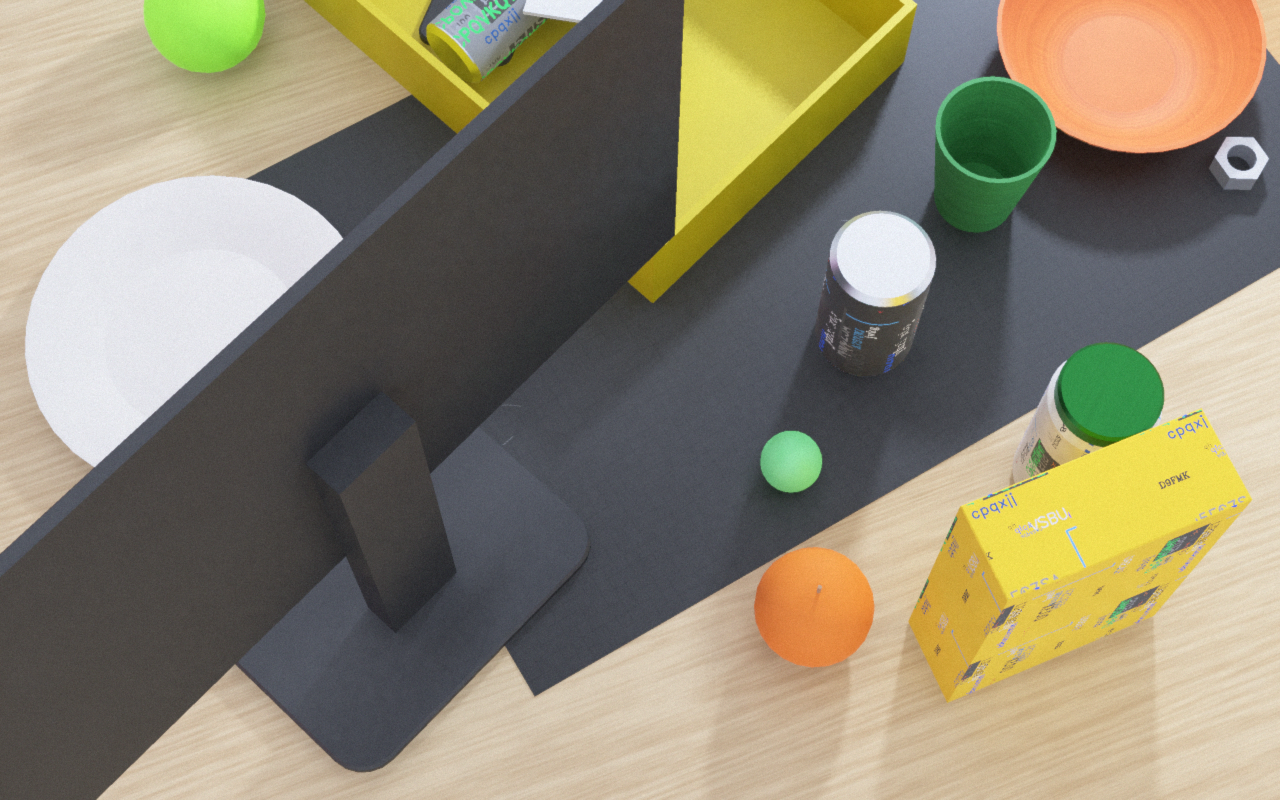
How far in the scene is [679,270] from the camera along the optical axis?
55.79 inches

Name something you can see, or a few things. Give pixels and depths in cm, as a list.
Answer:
- nut [1242,151]: 145.6 cm
- can [874,292]: 129.1 cm

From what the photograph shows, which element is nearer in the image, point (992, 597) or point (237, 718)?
point (992, 597)

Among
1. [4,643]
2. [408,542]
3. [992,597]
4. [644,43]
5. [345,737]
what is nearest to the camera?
[4,643]

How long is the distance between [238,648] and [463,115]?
0.42 m

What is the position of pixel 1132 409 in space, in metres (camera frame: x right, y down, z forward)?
(0.290, 0.006, 1.233)

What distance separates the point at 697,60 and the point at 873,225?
0.809ft

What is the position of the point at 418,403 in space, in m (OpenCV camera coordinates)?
(-0.122, 0.002, 1.157)

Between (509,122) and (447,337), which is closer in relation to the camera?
(509,122)

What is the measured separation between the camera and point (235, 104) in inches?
58.19

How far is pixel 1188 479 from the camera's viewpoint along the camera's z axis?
3.710 feet

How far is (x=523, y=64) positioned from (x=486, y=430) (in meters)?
0.28

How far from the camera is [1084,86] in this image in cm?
147.9

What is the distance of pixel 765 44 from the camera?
1.49 metres

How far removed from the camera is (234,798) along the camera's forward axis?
129.9 cm

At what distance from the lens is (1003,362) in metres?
1.41

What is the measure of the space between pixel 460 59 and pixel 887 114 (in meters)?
0.30

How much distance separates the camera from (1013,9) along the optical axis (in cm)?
147.0
